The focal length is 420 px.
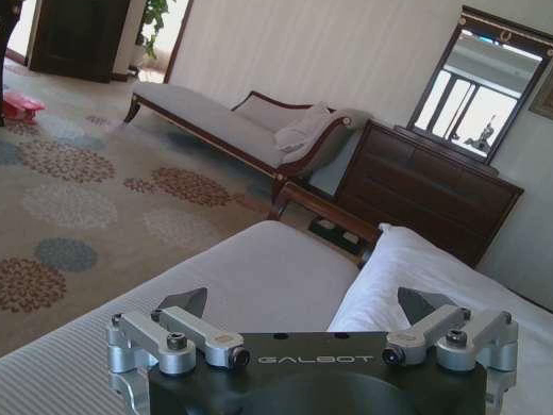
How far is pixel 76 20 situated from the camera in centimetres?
399.0

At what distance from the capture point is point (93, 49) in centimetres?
426.1

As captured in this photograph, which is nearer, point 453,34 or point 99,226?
point 99,226

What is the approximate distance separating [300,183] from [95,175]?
1686 mm

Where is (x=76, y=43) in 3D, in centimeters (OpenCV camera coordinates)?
(-198.2, -162.6, 410.7)

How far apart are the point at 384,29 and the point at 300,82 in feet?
2.68

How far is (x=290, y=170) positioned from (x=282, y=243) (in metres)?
1.56

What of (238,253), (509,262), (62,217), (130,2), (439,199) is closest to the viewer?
(238,253)

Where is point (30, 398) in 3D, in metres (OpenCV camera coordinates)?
(-0.392, 0.305, 0.671)

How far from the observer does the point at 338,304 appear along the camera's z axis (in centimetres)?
133.4

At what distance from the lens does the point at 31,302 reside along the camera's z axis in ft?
4.76

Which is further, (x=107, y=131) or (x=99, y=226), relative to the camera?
(x=107, y=131)

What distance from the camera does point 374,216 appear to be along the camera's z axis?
3.16m

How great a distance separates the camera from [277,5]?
3.65 meters

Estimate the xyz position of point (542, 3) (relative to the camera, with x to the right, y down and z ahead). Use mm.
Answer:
(1890, -1445, 2907)

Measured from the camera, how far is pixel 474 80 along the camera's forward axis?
312.0 centimetres

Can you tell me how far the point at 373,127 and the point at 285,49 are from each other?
1.22 metres

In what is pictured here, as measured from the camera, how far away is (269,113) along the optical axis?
3714 millimetres

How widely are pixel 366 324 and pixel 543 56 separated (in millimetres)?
2917

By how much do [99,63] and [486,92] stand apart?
3718 mm

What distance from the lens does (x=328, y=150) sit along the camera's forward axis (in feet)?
10.40

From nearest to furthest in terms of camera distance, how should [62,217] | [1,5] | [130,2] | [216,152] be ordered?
[62,217] < [1,5] < [216,152] < [130,2]

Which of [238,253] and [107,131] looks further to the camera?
[107,131]
